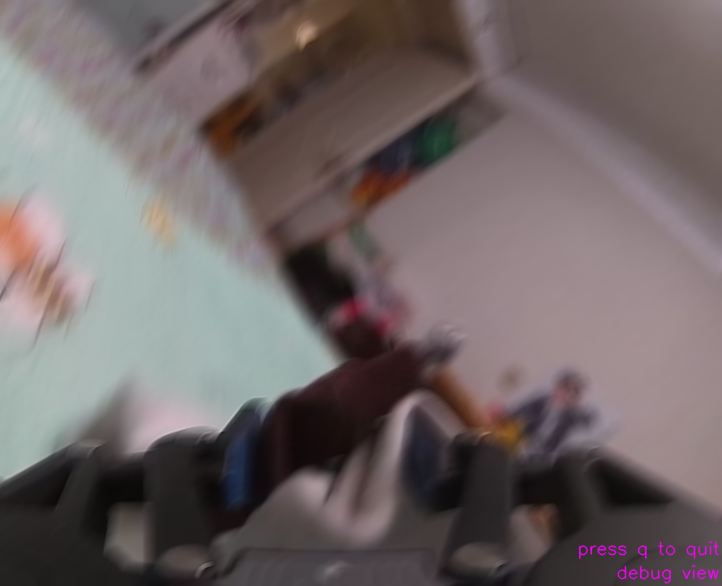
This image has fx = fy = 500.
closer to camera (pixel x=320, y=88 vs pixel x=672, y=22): pixel x=672, y=22
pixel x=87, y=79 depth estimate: 74 cm
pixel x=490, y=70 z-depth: 288 cm
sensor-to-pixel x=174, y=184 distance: 87 cm
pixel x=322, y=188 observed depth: 276 cm
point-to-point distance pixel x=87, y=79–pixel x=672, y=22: 210 cm
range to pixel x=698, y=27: 142 cm
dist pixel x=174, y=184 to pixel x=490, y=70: 263 cm
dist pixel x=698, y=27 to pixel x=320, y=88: 254 cm
